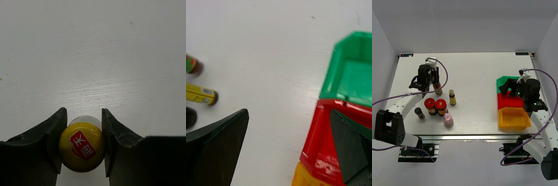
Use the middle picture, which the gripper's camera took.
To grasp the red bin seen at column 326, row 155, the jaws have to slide right.
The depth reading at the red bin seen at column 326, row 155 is 11.5 in.
